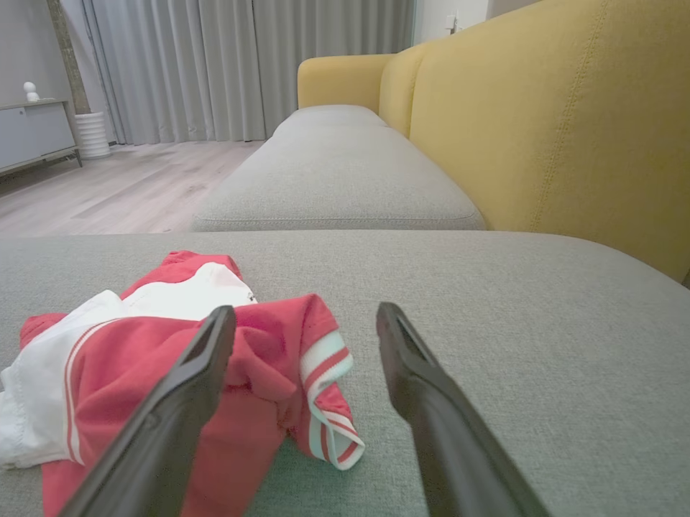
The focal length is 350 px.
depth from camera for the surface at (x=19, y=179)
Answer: Approximately 91.1 inches.
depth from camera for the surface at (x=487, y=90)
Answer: Approximately 30.4 inches.
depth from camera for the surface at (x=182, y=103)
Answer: Approximately 136.5 inches.
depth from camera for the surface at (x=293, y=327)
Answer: Approximately 5.2 inches.
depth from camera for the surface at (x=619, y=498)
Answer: Approximately 6.8 inches.
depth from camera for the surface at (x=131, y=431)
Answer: Approximately 2.4 inches.
